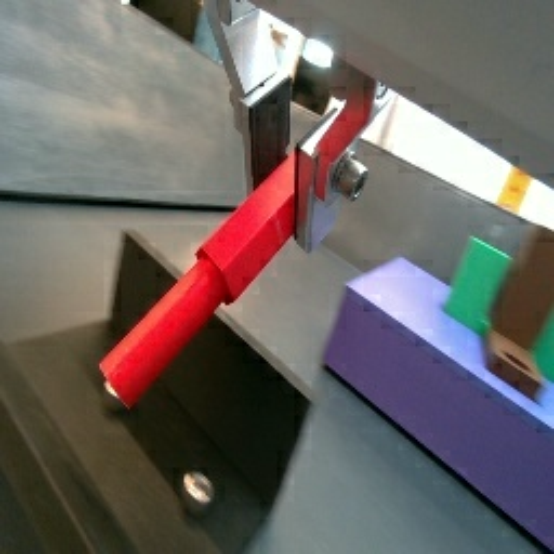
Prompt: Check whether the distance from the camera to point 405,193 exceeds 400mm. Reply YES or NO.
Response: YES

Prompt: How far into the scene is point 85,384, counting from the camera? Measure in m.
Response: Approximately 0.150m.

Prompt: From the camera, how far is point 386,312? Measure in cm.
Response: Roughly 23.5cm from the viewpoint.

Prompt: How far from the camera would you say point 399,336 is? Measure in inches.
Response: Depth: 9.1in.

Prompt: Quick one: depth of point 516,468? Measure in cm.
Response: It's 20.2cm away.

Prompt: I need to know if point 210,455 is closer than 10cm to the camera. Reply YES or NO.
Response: NO

